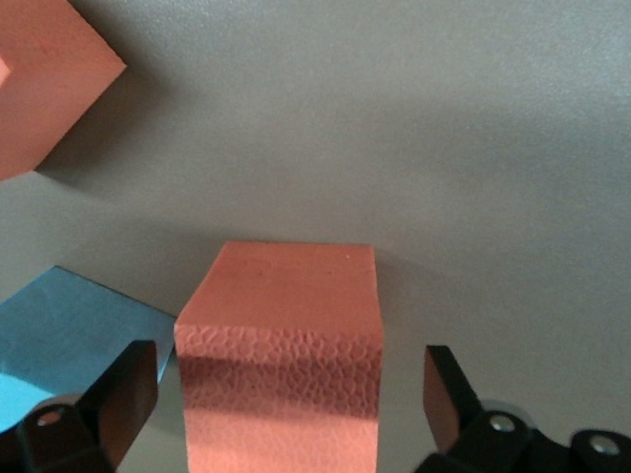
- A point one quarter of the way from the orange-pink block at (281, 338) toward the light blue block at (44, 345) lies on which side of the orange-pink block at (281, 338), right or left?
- left
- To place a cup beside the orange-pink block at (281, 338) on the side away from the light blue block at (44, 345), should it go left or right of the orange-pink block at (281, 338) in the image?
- right
